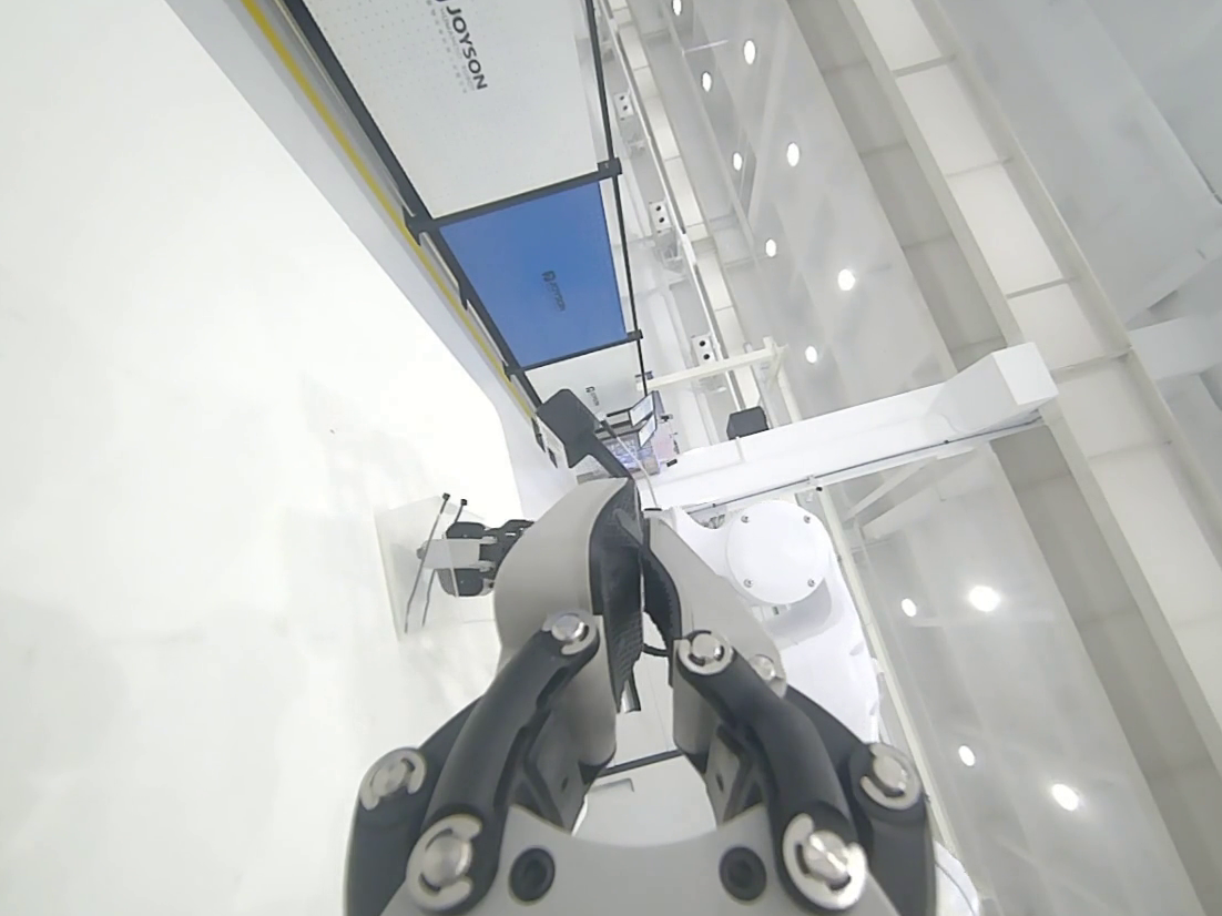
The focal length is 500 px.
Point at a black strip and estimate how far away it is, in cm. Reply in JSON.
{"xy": [604, 166], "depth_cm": 204.8}
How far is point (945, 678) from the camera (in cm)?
410.5
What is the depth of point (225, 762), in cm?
19.1
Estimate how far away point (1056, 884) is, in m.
3.372
